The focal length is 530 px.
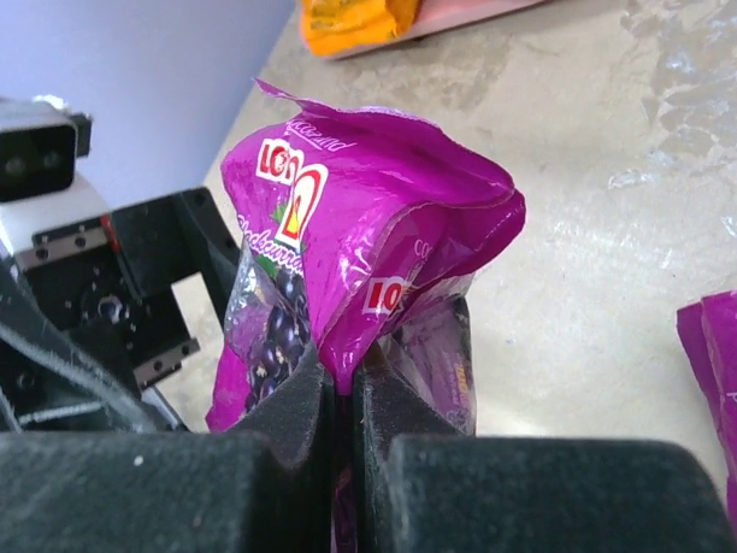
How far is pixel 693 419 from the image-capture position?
0.951ft

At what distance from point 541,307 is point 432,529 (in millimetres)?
354

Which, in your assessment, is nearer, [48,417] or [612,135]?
[48,417]

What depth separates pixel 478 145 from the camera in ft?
1.470

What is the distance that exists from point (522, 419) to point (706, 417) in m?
0.104

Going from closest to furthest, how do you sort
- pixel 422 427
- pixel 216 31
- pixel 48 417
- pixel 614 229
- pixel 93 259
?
pixel 422 427 < pixel 48 417 < pixel 93 259 < pixel 614 229 < pixel 216 31

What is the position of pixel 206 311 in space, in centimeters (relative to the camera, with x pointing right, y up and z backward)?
(-19.1, -4.1, -60.8)

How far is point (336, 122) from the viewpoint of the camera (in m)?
0.138

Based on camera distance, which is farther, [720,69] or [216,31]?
[216,31]

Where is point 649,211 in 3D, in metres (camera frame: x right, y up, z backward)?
(0.182, 0.042, -0.343)

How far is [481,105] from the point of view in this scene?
0.462 m

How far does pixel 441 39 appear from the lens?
522mm

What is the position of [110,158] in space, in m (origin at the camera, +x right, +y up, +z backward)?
(-0.333, 0.152, -0.662)

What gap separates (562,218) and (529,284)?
0.175 feet

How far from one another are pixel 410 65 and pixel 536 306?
30.0 cm

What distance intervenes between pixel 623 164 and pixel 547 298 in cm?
10.5

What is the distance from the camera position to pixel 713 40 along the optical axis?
0.357m

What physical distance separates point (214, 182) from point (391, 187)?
639mm

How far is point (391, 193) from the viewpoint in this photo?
114mm

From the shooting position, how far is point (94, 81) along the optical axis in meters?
0.623

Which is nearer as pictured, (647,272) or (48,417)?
(48,417)

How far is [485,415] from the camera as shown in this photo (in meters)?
0.362

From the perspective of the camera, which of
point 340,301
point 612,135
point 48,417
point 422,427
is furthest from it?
point 612,135
